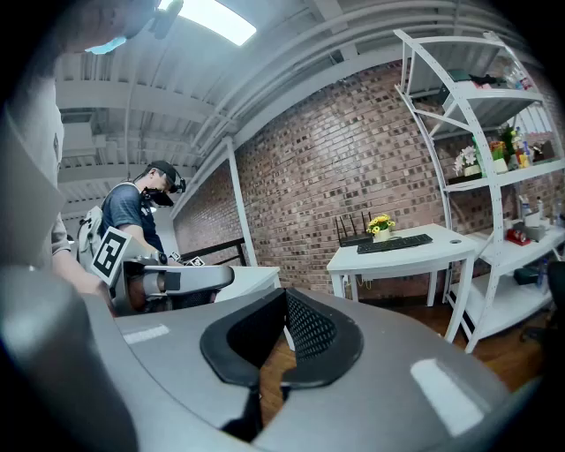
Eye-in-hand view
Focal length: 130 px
From pixel (278, 139), how far is pixel (290, 260)?
A: 1.49m
B: 2.30m
Answer: A
Where along the depth axis is pixel (259, 244), counting from the camera?
A: 2.98m
B: 1.87m
C: 4.75m
D: 1.17m
Answer: B
Give me the range from the camera to pixel (378, 200).
A: 0.99m
B: 1.65m
Answer: A
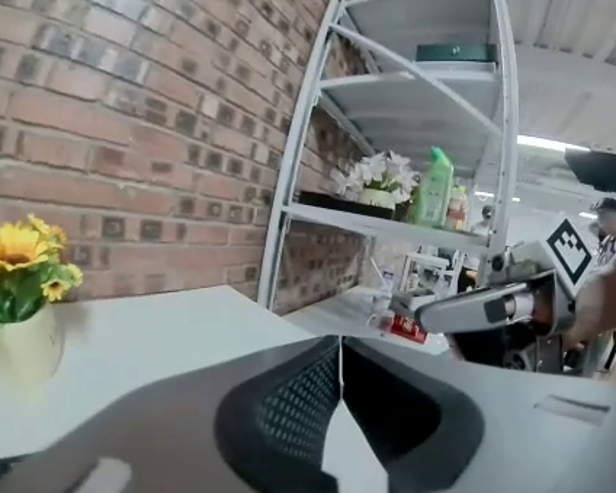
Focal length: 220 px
From pixel (429, 175), how far is pixel (349, 112)?
A: 0.99m
B: 0.46m
C: 4.59m
D: 2.13m
Answer: B
Where along the depth axis is pixel (429, 175), counting from the camera?
A: 0.23m
B: 0.51m
Answer: B
Give me the range from the camera to pixel (333, 29).
A: 0.30m
B: 0.16m
C: 0.09m
D: 0.55m
Answer: D
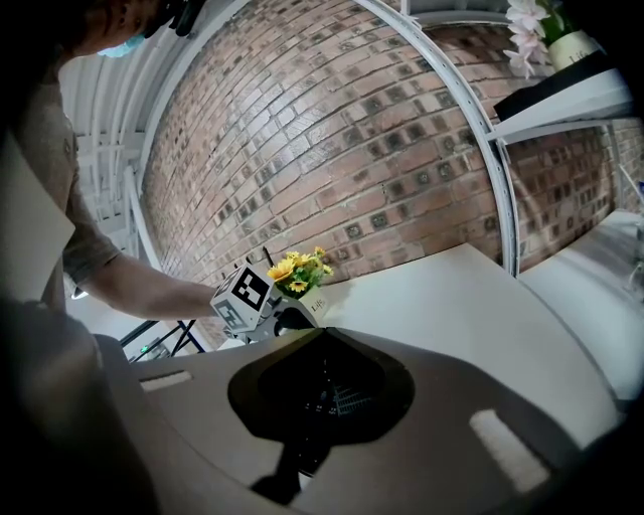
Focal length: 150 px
From pixel (211, 136), how far is pixel (183, 234)?
A: 0.45m
B: 0.29m
C: 0.19m
D: 0.70m
Answer: D
Where along the depth axis is pixel (366, 115), counting from the camera?
A: 0.31m
B: 0.15m
C: 0.68m
Answer: A
Give me the range from the camera to pixel (284, 288).
A: 0.89m
B: 0.55m
C: 0.34m
D: 1.44m
Answer: C
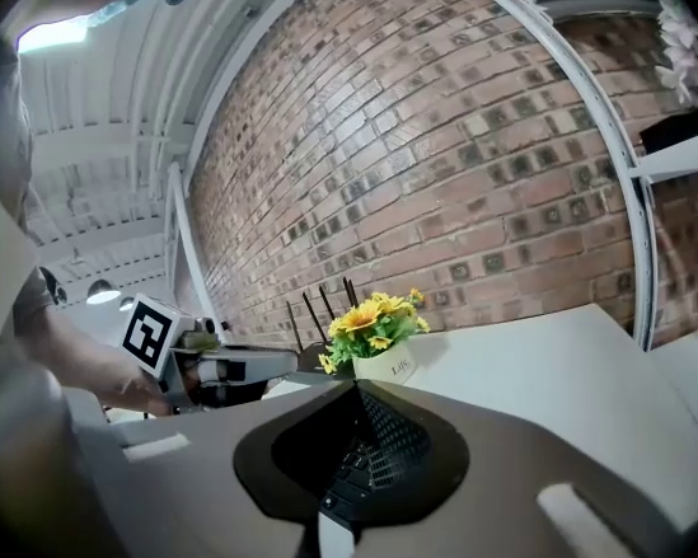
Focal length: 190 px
From pixel (179, 277), how far is pixel (454, 212)?
A: 3.87m
B: 7.94m
Answer: A
Where along the depth axis is pixel (225, 334), counting from the camera?
A: 1.58m
B: 7.25m
C: 0.74m
D: 3.39m
Answer: A
Give me the range from the camera to pixel (469, 389).
A: 0.25m
B: 0.16m
Answer: A
